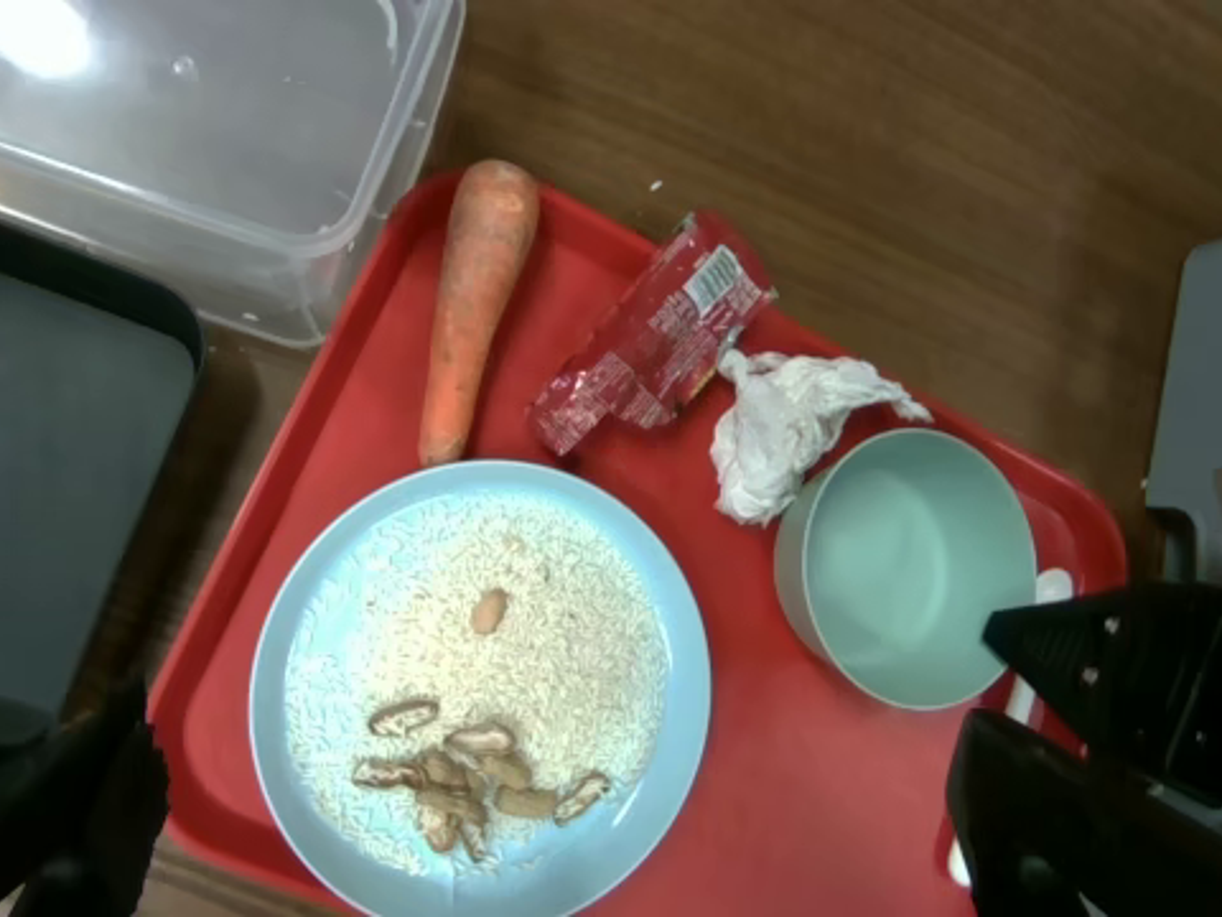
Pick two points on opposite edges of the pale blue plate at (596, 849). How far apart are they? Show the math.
True size ≈ 18.6 cm
Opposite edges: (253, 689), (709, 689)
Size in pixels = 709 - 253 = 456 px
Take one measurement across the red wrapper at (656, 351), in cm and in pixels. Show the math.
True size ≈ 5.1 cm
Opposite edges: (610, 313), (700, 387)
Size in pixels = √((700 - 610)² + (387 - 313)²) = 117 px
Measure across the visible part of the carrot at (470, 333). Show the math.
True size ≈ 12.2 cm
Opposite edges: (445, 461), (504, 164)
Size in pixels = √((504 - 445)² + (461 - 164)²) = 303 px
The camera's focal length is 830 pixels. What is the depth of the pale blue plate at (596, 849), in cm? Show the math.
Depth = focal length × true size / size in pixels = 830 × 18.6 / 456 = 33.9 cm
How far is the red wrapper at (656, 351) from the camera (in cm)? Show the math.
Depth = focal length × true size / size in pixels = 830 × 5.1 / 117 = 36.2 cm
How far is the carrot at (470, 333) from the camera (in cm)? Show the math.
Depth = focal length × true size / size in pixels = 830 × 12.2 / 303 = 33.4 cm
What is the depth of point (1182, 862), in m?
0.061
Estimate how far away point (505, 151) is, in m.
0.382
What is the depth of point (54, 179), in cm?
23.9
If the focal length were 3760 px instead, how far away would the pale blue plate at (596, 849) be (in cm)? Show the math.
Depth = focal length × true size / size in pixels = 3760 × 18.6 / 456 = 153.4 cm
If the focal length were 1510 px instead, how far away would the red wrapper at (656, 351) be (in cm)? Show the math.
Depth = focal length × true size / size in pixels = 1510 × 5.1 / 117 = 65.8 cm
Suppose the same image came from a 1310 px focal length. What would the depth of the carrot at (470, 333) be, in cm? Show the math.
Depth = focal length × true size / size in pixels = 1310 × 12.2 / 303 = 52.7 cm
